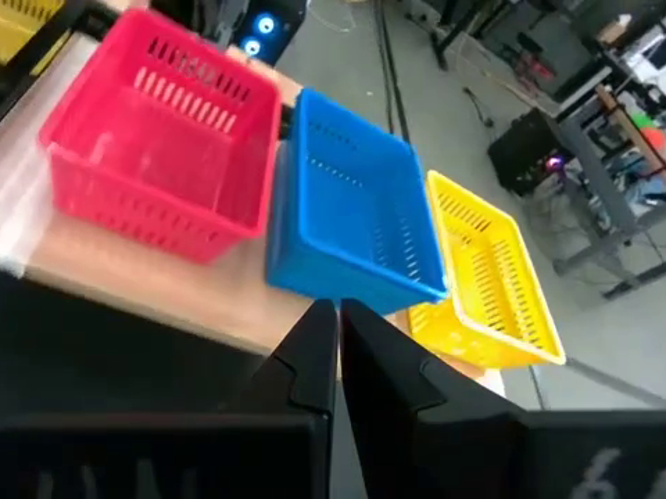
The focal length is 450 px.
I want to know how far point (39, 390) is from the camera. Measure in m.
Maybe 0.312 m.
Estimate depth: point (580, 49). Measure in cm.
I'd say 419.1 cm.
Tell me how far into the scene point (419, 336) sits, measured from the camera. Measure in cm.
Looks like 34.2 cm.
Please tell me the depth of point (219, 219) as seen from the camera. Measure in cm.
Maybe 22.6 cm.
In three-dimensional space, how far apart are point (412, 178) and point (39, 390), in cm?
About 32.3 cm, straight-line.
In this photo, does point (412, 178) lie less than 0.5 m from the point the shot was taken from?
yes
